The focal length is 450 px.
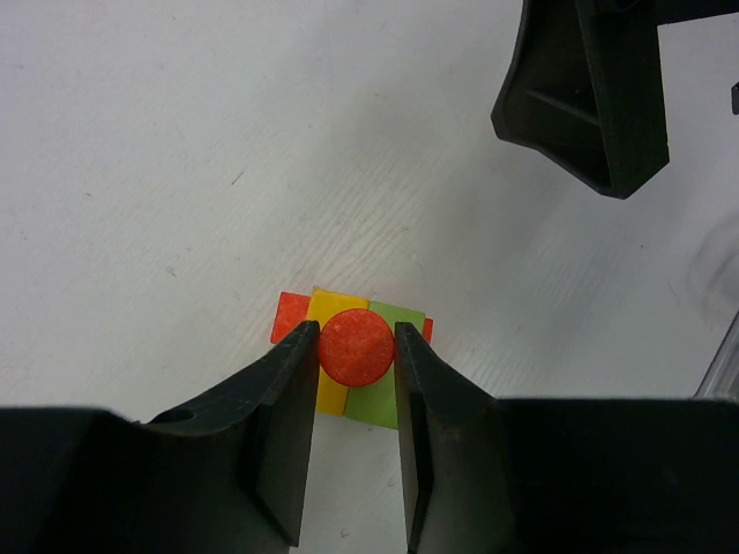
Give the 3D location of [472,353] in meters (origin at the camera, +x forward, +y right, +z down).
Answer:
(0.254, 0.054, 0.041)

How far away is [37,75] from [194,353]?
19.0cm

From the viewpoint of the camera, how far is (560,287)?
0.871ft

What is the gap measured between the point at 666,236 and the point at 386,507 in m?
0.23

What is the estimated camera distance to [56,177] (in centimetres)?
24.6

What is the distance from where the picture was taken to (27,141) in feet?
0.82

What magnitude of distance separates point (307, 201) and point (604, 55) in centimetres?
17.0

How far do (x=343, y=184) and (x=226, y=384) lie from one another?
0.18m

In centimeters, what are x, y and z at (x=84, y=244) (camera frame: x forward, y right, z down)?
(24.0, -15.7, -2.0)

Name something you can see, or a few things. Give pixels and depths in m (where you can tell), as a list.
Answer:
- tower (333,307)
- round red block (356,350): 0.145 m

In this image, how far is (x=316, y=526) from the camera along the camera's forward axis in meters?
0.23

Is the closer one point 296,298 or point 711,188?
point 296,298

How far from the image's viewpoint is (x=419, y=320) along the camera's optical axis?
20.3cm

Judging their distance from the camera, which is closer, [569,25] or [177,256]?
[569,25]

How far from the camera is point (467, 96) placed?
276 millimetres

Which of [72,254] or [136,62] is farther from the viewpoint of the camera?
[136,62]

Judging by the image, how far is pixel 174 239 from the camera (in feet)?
0.80

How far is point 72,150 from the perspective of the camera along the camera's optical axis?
250mm
